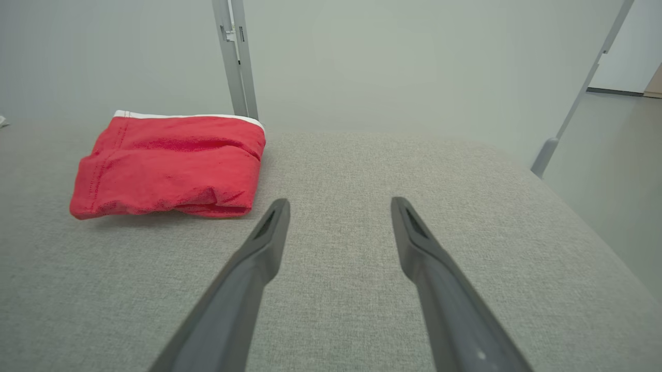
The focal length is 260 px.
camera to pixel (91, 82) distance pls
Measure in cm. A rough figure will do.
76 centimeters.
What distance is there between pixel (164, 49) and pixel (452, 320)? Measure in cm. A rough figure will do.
91 centimeters.
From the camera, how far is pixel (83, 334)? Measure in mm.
170 millimeters.
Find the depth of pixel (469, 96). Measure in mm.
740 millimeters.
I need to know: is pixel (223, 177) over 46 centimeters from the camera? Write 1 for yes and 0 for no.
0
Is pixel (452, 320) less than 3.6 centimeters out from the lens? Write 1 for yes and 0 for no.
0
